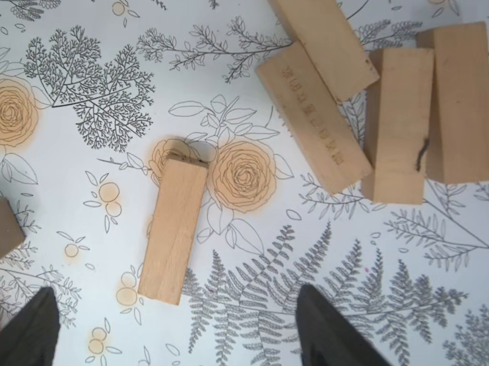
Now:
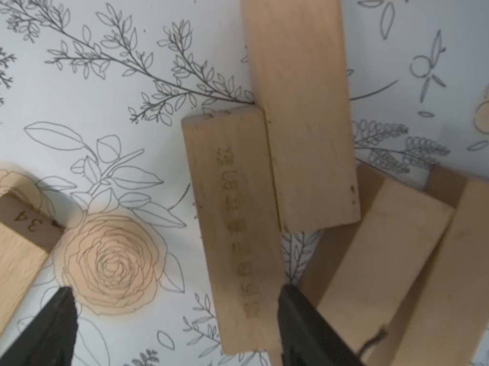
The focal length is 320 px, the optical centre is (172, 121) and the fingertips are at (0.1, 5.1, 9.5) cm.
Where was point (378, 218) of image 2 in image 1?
[389, 72]
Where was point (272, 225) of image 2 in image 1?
[329, 101]
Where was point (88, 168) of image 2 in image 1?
[210, 120]
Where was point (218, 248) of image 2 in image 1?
[303, 127]
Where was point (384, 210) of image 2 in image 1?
[391, 66]
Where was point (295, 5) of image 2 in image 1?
out of view
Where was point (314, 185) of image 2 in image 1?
[344, 67]
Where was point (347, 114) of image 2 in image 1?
[348, 26]
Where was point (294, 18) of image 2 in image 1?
out of view
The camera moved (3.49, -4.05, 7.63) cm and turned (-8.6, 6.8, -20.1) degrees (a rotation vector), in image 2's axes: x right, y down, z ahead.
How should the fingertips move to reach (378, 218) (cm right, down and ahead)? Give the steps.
Match in image 1: (389, 72)
Lens distortion: small, but non-square pixels can throw off triangulation
Estimated depth ≈ 10.4 cm
Right of the camera ≈ 6.7 cm
Down from the camera ≈ 2.9 cm
Offset = (right, down, depth) − fingertips = (6.7, 2.9, 10.4) − (0.1, 5.1, 9.5) = (6.6, -2.2, 0.9) cm
If I closed now, would that point be between the fingertips? no
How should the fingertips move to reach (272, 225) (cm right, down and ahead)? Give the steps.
Match in image 1: (329, 101)
Lens distortion: small, but non-square pixels can throw off triangulation
Estimated depth ≈ 10.4 cm
Right of the camera ≈ 3.3 cm
Down from the camera ≈ 3.2 cm
Offset = (right, down, depth) − fingertips = (3.3, 3.2, 10.4) − (0.1, 5.1, 9.5) = (3.2, -1.9, 0.9) cm
If I closed now, would that point be between the fingertips? no
